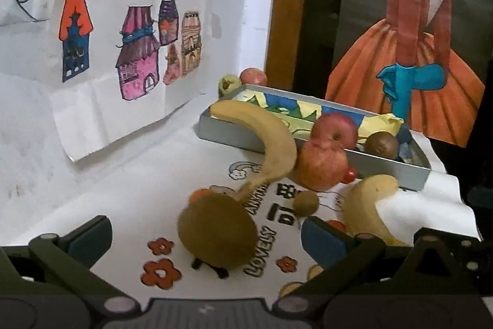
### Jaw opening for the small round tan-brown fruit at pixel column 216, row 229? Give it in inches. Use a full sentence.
The true width of the small round tan-brown fruit at pixel column 216, row 229 is 2.5 in.

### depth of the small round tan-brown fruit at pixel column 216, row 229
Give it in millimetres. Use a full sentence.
The depth of the small round tan-brown fruit at pixel column 216, row 229 is 213 mm.

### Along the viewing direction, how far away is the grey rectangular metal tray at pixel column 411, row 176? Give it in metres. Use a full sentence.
Measured from the camera, the grey rectangular metal tray at pixel column 411, row 176 is 0.334 m away.

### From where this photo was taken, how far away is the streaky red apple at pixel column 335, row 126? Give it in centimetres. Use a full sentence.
Seen from the camera, the streaky red apple at pixel column 335, row 126 lies at a depth of 37.1 cm.

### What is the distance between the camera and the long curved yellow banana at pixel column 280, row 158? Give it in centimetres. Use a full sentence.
Relative to the camera, the long curved yellow banana at pixel column 280, row 158 sits at a depth of 32.5 cm.

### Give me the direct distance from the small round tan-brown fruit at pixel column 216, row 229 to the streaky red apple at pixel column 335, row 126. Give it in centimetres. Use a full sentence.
The distance from the small round tan-brown fruit at pixel column 216, row 229 to the streaky red apple at pixel column 335, row 126 is 24.6 cm.

